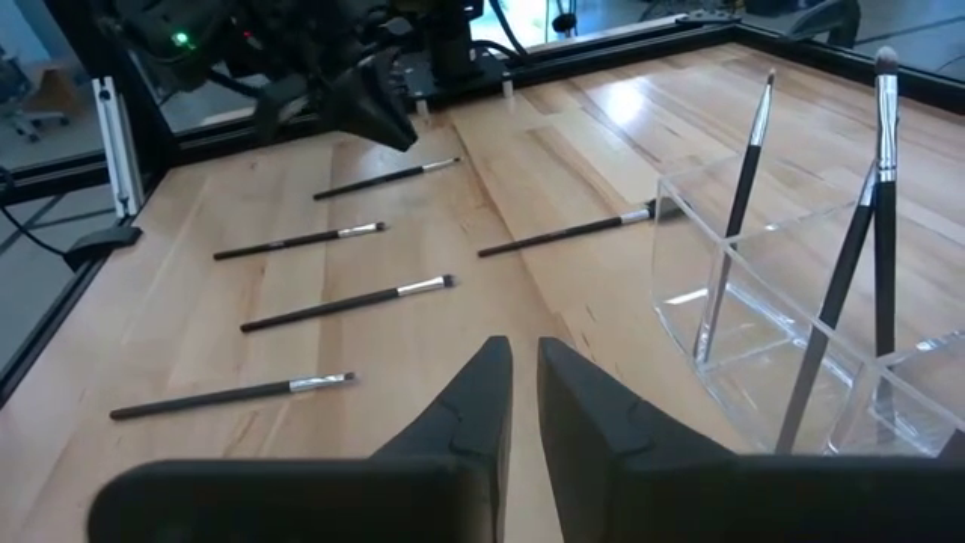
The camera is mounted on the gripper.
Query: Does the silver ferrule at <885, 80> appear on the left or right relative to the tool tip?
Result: right
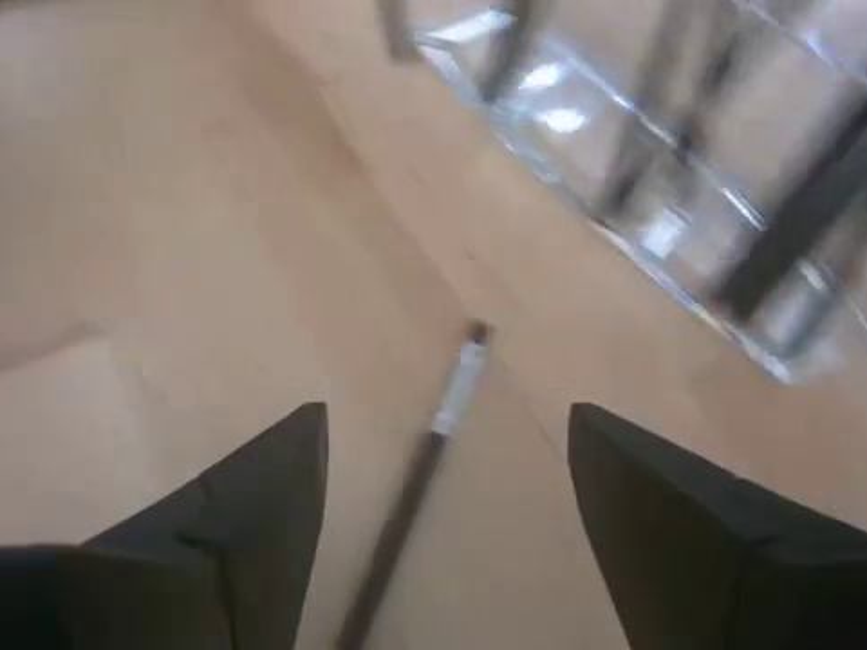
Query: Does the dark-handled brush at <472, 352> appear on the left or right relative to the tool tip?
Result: right
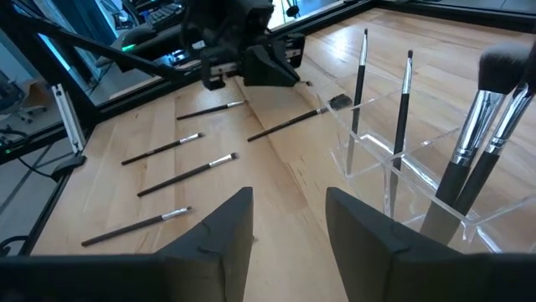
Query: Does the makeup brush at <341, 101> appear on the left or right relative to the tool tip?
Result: right
